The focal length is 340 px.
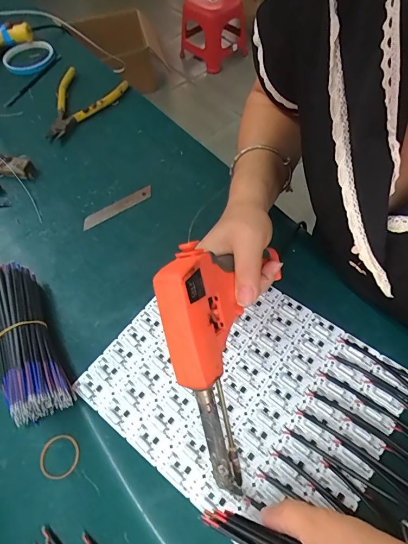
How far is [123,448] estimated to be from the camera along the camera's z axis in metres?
0.287

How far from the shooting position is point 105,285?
0.367 metres

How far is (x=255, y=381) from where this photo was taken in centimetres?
31.3

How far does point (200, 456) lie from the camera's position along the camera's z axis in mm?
284

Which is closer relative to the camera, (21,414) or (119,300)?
(21,414)

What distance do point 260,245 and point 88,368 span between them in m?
0.196

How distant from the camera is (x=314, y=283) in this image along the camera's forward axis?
0.364 m

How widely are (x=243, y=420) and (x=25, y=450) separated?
0.621ft

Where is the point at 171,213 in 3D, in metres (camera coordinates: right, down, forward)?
(-0.040, -0.072, 0.418)

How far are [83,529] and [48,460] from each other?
60 mm

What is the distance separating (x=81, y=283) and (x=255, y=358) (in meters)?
0.199

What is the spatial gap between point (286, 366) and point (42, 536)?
239 millimetres

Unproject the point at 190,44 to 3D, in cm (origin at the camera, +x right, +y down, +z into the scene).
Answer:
(-7.5, -128.5, 192.8)

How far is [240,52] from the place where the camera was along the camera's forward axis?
1846 mm

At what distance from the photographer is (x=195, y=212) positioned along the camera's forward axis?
419 mm

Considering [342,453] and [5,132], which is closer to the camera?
[342,453]

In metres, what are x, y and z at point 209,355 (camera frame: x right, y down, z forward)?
(0.003, 0.056, 0.229)

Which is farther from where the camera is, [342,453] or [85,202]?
[85,202]

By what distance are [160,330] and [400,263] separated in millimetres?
217

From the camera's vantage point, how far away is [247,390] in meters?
0.309

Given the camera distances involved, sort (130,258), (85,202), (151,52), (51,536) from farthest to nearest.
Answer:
(151,52)
(85,202)
(130,258)
(51,536)

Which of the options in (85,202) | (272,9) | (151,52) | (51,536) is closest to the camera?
(51,536)

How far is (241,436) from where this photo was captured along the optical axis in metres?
0.290
